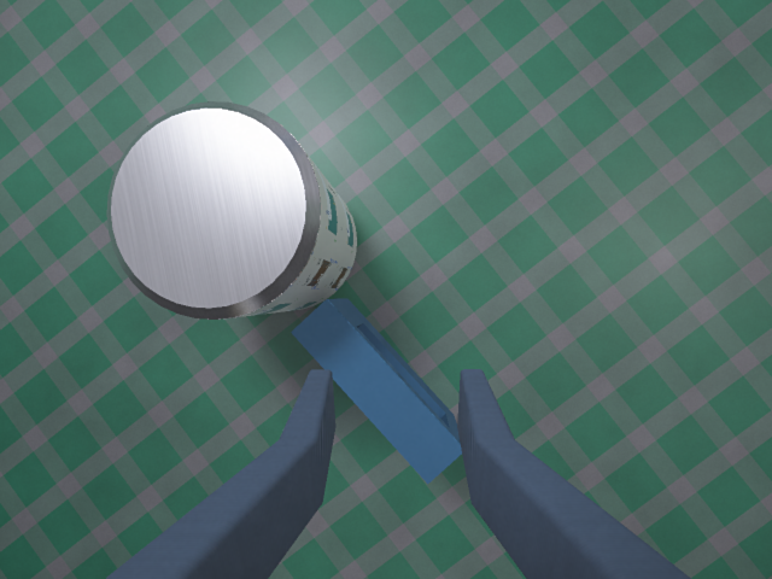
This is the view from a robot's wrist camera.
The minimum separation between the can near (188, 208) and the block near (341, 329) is 6 mm.
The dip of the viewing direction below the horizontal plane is 86 degrees.
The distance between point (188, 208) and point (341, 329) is 79 mm.
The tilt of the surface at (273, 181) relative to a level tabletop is 0 degrees.
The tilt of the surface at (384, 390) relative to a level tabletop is 0 degrees.
